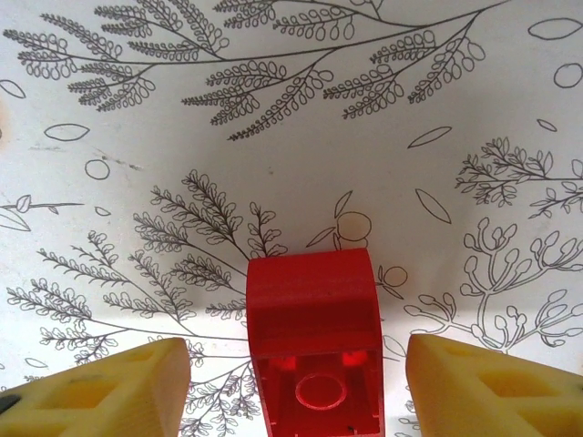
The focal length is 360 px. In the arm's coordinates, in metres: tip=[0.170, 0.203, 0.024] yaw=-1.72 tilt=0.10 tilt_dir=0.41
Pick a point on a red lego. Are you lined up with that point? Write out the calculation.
Red lego: pixel (312, 304)
Where the gripper would land: (298, 353)
Gap right in the image ≈ 0.004 m
Gap up in the image ≈ 0.016 m
Image right, in the arm's axes = (cos(yaw), sin(yaw)) = (cos(-1.72), sin(-1.72)) = (-0.149, -0.989)
Image up, in the arm's axes = (-sin(yaw), cos(yaw)) = (0.989, -0.149)
Move = gap right × image right + gap up × image up = 0.004 × (-0.149, -0.989) + 0.016 × (0.989, -0.149) = (0.015, -0.006) m
Target = tip + move = (0.170, 0.203) + (0.015, -0.006) = (0.185, 0.197) m
Length of the move = √(0.015² + (-0.006)²) = 0.016 m
Lined up (within 0.02 m)? 0.016 < 0.02, so yes
